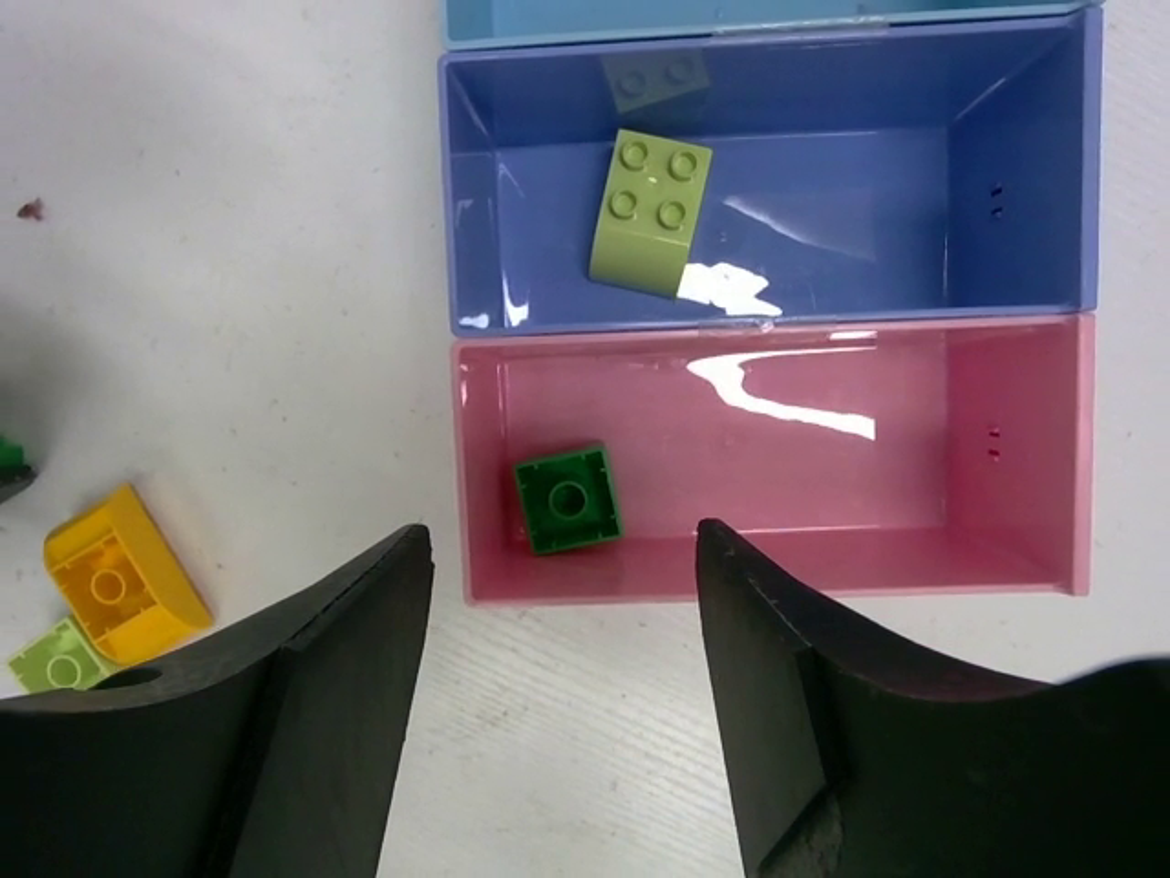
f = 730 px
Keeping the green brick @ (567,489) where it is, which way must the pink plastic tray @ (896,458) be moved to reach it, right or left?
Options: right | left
left
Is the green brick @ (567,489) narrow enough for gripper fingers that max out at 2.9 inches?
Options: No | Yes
Yes
